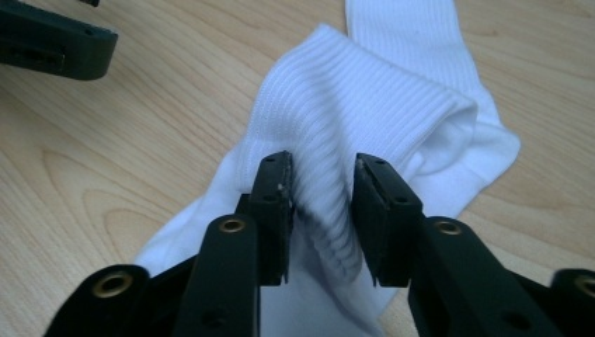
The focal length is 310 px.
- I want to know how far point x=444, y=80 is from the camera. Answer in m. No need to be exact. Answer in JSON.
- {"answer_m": 0.16}
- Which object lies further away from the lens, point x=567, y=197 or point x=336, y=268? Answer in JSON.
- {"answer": "point x=567, y=197"}
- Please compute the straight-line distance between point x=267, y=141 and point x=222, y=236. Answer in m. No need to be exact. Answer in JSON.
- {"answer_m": 0.04}
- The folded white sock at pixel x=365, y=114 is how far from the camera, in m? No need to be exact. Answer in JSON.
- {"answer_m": 0.11}
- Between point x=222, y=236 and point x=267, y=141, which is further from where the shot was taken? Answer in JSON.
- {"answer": "point x=267, y=141"}
